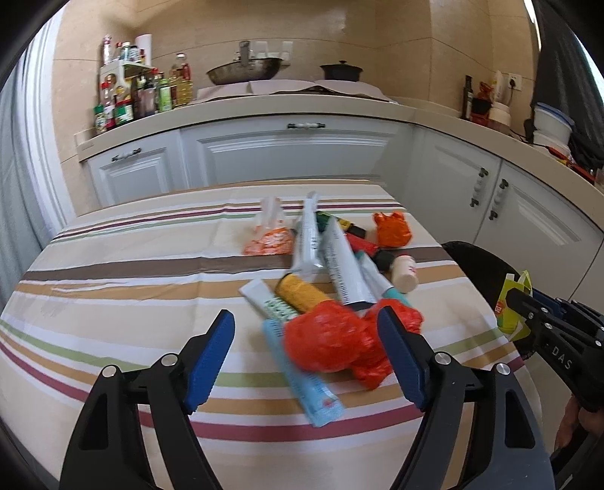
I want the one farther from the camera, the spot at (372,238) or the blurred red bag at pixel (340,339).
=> spot at (372,238)
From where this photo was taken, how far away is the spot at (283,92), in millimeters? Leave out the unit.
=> 593
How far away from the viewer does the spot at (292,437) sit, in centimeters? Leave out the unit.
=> 11.1
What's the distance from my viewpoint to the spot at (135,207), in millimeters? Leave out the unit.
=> 370
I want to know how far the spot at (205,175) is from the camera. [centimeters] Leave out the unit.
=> 67.3
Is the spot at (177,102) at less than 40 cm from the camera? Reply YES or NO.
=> NO.
